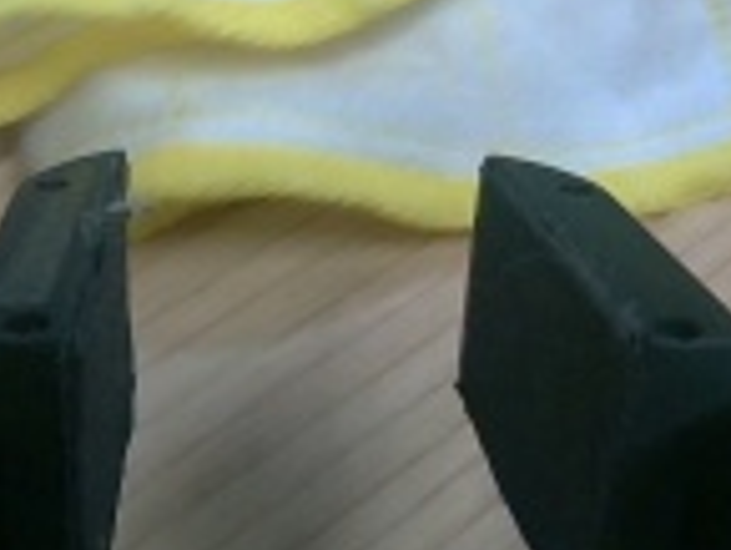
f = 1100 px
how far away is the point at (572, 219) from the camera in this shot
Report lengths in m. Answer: The point at (572, 219) sits about 0.091 metres away.
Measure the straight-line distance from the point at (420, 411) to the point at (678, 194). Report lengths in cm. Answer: Straight line: 4.8 centimetres.
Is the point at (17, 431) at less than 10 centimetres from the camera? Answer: yes
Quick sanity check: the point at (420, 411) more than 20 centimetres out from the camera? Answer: no
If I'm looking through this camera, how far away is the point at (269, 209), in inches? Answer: Maybe 5.7 inches.
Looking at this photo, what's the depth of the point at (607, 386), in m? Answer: The depth is 0.079 metres.
